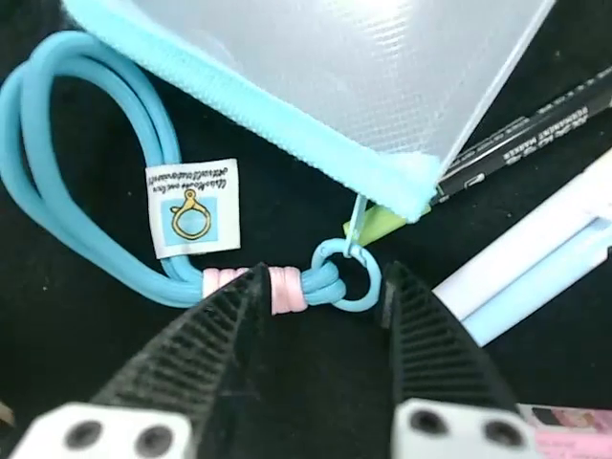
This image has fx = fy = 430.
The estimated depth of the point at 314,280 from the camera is 0.14 meters.
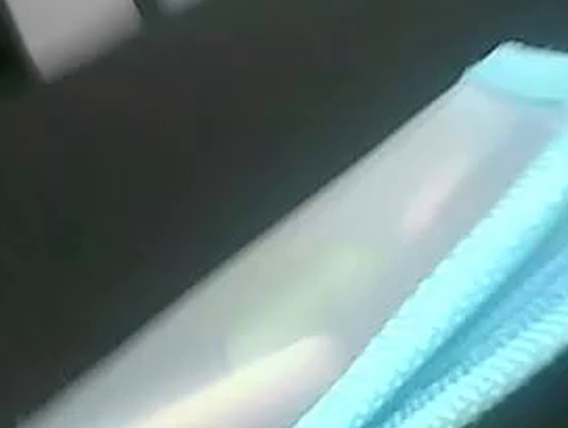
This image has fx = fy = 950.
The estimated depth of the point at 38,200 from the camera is 0.41 meters.
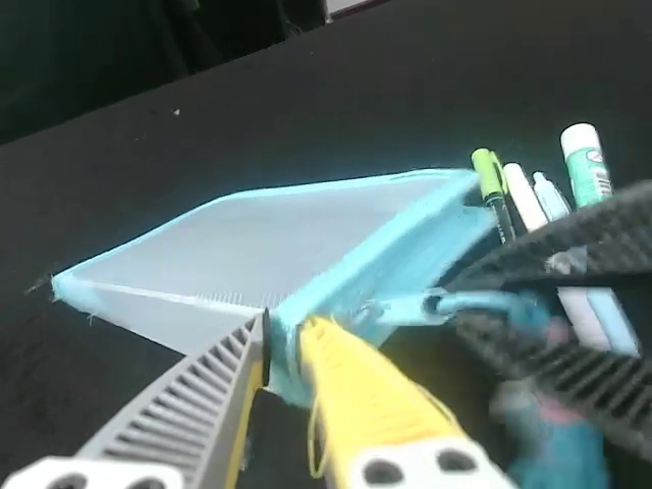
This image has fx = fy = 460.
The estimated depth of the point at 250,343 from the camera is 0.11 meters.
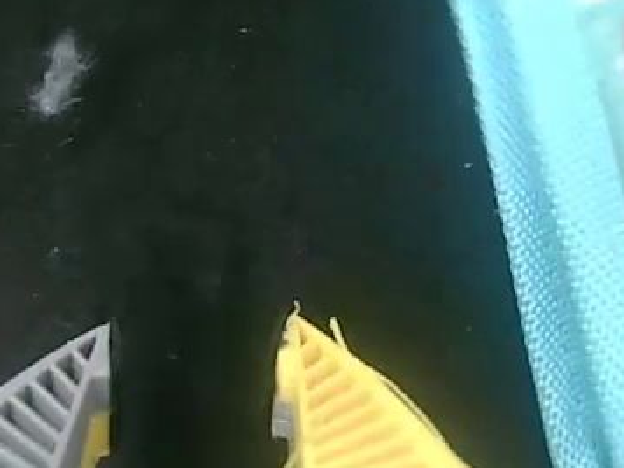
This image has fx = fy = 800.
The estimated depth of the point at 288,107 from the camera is 0.15 meters.
